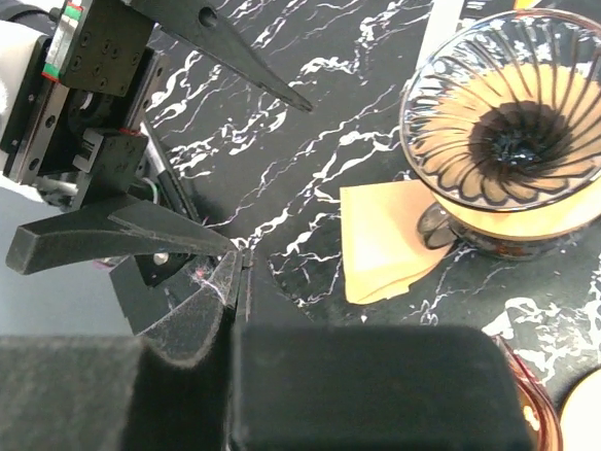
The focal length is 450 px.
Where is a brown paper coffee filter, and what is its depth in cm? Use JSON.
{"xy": [549, 221], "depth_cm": 25.9}
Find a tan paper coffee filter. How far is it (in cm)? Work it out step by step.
Pixel: (388, 257)
Endpoints: (388, 183), (400, 294)
Size in pixels = sqrt((400 - 388)^2 + (294 - 183)^2) = 112 px
Physical size ≈ 10.3 cm
Distance from the camera = focal length * physical size / size in pixels = 450 * 10.3 / 112 = 41.4 cm
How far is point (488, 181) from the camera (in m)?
0.26
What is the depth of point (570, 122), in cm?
24.4
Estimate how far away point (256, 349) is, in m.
0.03
